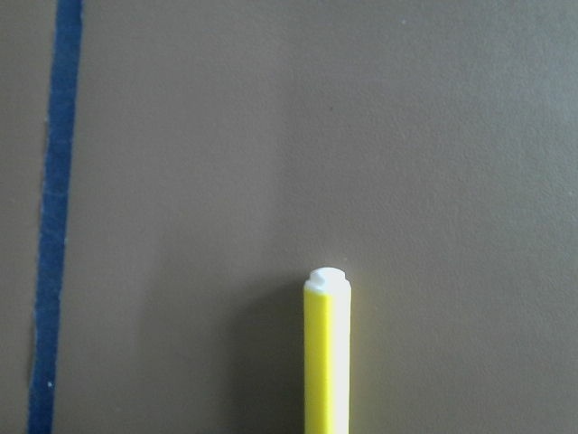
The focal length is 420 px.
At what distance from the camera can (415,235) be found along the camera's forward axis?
0.150 m

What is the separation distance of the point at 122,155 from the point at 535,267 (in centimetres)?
15.4

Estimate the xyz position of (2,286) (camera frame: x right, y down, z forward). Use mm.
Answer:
(-108, 27, 157)

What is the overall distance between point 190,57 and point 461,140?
0.100 meters

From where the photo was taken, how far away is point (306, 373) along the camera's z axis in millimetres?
150

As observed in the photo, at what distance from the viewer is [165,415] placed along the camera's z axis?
15.9cm

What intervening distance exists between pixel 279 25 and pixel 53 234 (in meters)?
0.112

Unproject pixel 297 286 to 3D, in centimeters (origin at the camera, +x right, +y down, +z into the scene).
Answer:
(0.3, 2.6, 15.3)

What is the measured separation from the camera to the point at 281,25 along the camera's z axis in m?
0.146

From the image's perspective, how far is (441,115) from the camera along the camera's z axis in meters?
0.147

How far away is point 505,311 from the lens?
0.152 meters

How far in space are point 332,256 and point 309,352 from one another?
1.37 inches

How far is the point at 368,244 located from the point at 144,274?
0.083m

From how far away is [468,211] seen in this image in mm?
149

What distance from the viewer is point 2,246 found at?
0.155m

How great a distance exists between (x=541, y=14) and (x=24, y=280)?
209mm

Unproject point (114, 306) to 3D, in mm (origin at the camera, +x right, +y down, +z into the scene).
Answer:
(-66, 34, 156)

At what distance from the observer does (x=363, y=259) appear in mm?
152
